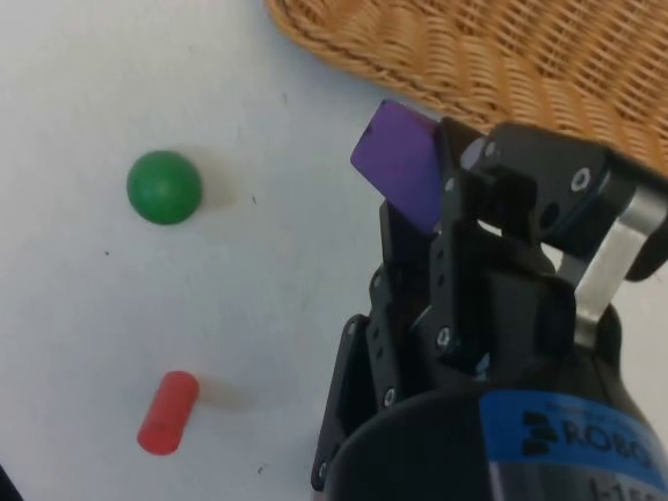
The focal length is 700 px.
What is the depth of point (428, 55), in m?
0.348
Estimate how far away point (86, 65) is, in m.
0.407
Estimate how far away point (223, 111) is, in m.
0.415
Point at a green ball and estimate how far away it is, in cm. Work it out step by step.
Location: (165, 190)
Endpoints: (128, 187), (201, 187)
Apparent size = 201 - 128 = 73 px
Actual size ≈ 4.2 cm
Depth = focal length · actual size / apparent size = 700 · 4.2 / 73 = 40.3 cm
